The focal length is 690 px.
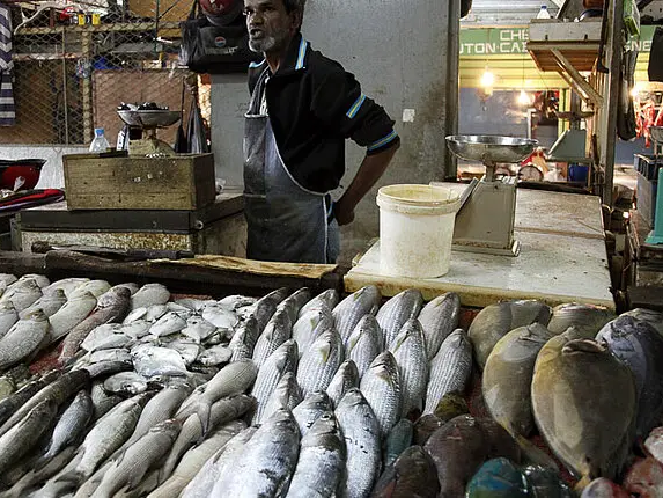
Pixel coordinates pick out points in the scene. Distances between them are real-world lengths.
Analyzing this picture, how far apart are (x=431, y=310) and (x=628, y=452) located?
93 cm

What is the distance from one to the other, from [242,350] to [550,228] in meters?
2.28

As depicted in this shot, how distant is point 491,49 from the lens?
46.5 ft

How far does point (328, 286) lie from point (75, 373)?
1.11 metres

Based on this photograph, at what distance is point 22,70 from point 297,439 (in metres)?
9.33

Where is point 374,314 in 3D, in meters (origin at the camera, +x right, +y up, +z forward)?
(0.16, -0.25, 2.65)

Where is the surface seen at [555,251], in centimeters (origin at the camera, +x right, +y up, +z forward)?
(109, -1, 338)

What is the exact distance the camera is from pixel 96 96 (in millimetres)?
8804

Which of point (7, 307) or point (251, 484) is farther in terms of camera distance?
point (7, 307)

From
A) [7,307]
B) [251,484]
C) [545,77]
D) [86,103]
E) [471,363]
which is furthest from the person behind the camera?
[545,77]

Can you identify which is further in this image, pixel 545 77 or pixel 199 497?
pixel 545 77

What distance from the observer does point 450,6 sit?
5687 mm

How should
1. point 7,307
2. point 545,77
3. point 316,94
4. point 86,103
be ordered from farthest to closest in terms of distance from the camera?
1. point 545,77
2. point 86,103
3. point 316,94
4. point 7,307

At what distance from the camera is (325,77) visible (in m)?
3.75

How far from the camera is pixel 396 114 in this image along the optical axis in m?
5.97

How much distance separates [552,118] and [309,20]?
1077 cm

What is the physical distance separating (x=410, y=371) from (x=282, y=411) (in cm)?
50

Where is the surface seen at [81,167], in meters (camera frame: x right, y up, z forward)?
(-1.43, 0.47, 3.91)

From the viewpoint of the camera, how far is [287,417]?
5.88 ft

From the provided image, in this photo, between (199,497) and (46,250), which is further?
(46,250)

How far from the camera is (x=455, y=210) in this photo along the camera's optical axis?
2.87 metres

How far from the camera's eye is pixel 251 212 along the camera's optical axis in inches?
163

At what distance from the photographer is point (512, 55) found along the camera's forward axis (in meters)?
14.1
